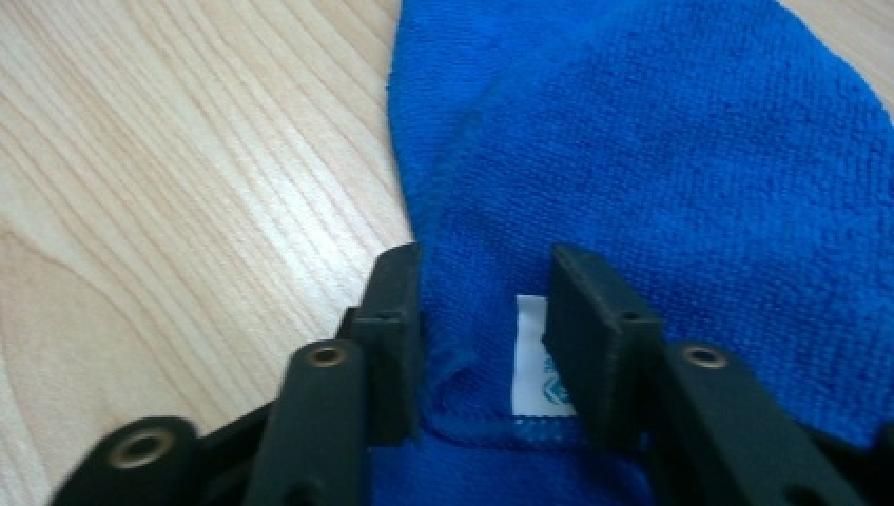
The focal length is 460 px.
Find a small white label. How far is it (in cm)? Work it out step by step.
Location: (532, 365)
Edge pixels: (542, 298), (542, 416)
Span in the image = 416 - 298 = 118 px
Actual span ≈ 2.5 cm
Depth = focal length * actual span / span in the image = 460 * 2.5 / 118 = 9.7 cm
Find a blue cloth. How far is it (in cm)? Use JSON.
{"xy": [652, 135], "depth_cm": 12.5}
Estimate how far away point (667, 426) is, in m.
0.063
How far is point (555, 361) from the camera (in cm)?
9.1
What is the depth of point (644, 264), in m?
0.103
